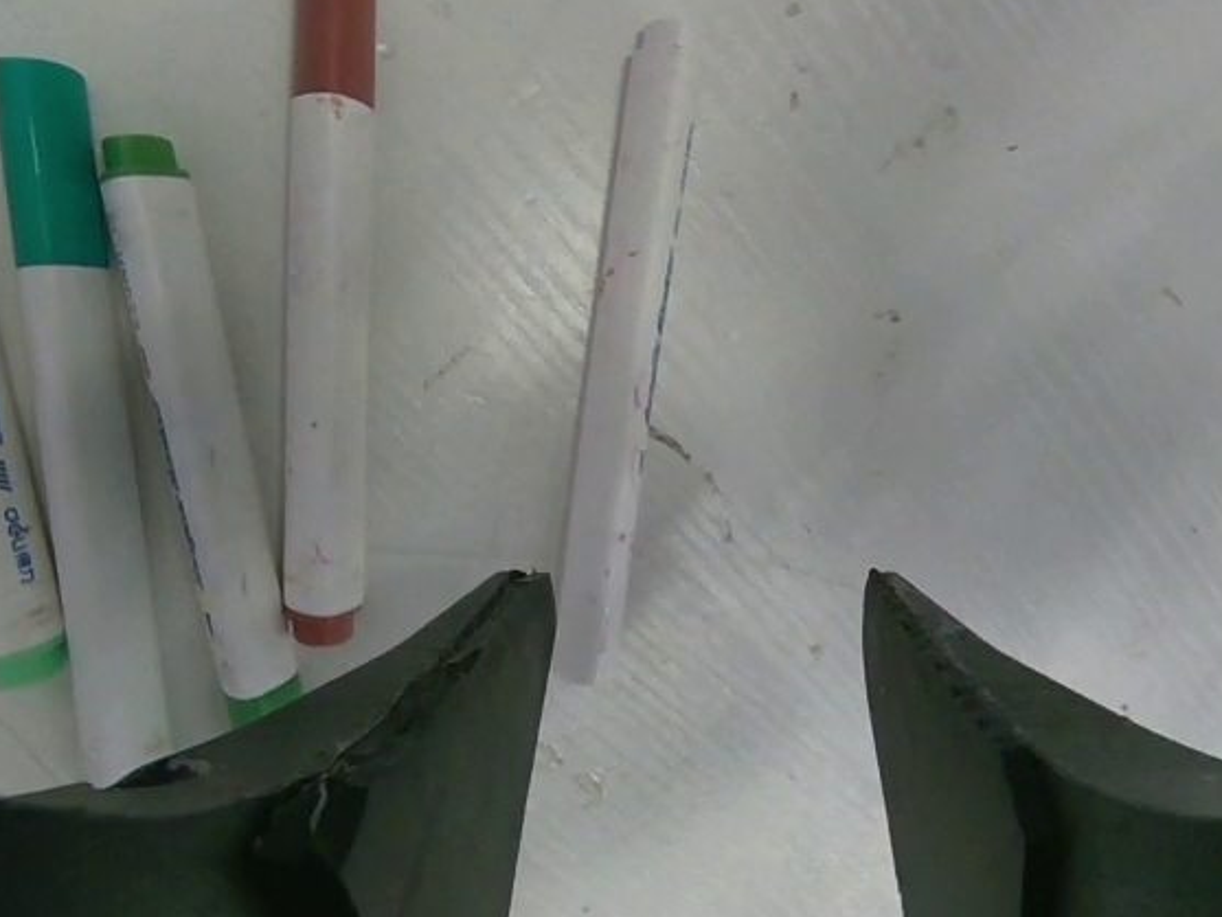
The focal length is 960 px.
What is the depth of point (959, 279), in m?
0.203
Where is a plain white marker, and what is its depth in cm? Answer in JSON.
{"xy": [628, 338], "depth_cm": 18.2}
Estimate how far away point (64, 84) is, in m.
0.142
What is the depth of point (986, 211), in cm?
20.2
